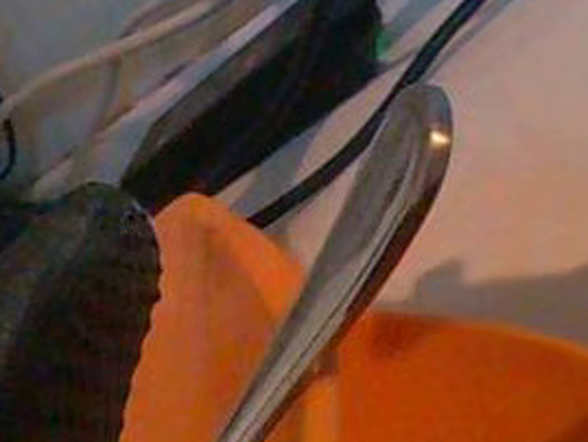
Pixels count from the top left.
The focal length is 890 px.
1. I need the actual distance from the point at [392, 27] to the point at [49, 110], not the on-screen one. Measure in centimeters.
It comes to 20.4 cm.
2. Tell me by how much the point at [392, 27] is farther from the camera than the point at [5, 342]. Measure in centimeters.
Roughly 28.5 cm farther from the camera.
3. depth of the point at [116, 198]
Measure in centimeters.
The depth is 9.8 cm.
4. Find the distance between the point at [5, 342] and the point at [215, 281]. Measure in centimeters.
8.5 cm
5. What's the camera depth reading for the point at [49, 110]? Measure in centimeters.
The point at [49, 110] sits about 47.1 cm away.
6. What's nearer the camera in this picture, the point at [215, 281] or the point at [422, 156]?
The point at [422, 156], it seems.
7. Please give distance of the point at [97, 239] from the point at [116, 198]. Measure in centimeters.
Roughly 1.1 cm in a straight line.
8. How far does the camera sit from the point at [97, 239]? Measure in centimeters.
Somewhere near 8.9 cm.
